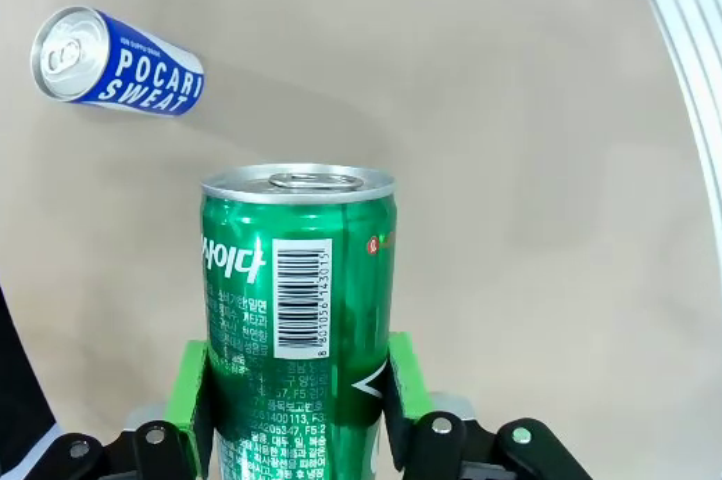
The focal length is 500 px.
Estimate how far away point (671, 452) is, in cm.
31.5
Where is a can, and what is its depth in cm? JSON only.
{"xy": [296, 235], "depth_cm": 11.0}
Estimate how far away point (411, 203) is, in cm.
33.5
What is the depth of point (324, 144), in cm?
34.2
